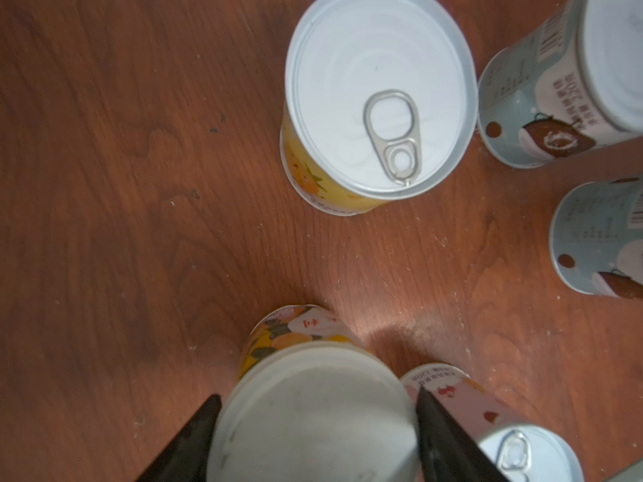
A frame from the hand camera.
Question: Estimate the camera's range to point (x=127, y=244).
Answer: 14.3 centimetres

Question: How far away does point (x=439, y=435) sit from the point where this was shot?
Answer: 7.3 centimetres

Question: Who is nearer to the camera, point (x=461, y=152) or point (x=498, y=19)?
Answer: point (x=461, y=152)

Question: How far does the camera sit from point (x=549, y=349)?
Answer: 19.1 centimetres

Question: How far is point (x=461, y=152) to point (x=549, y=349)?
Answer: 17.2 centimetres

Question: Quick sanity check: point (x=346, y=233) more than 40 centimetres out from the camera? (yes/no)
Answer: no

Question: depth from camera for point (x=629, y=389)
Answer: 20.5 centimetres

